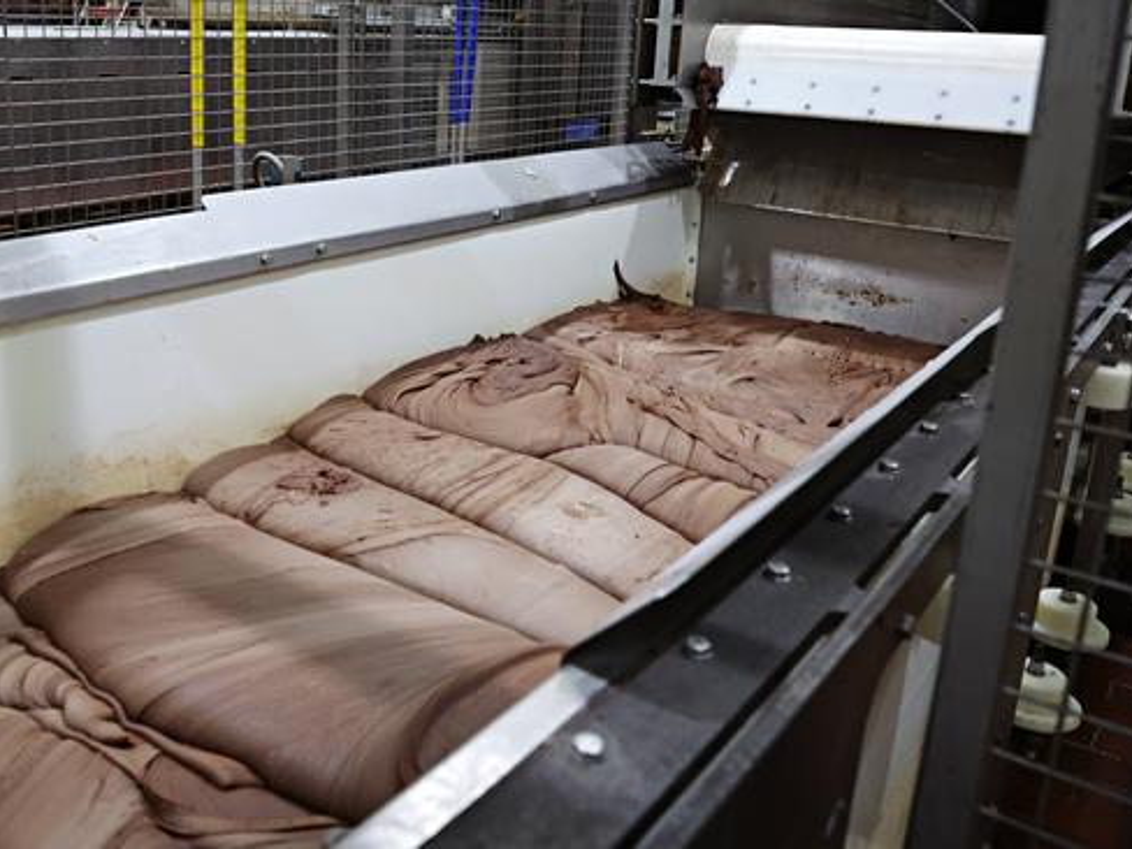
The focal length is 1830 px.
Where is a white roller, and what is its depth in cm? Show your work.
Location: (880, 75)
Endpoints: (706, 61), (1035, 84)
Span in the image = √((1035 − 706)² + (84 − 61)²) = 330 px
Physical span ≈ 75.0 cm
Depth = focal length × physical span / span in the image = 1830 × 75.0 / 330 = 415.9 cm
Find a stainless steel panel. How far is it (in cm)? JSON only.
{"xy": [198, 242], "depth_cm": 332.8}
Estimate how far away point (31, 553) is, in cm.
308.3
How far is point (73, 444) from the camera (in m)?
3.170
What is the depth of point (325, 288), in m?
3.563
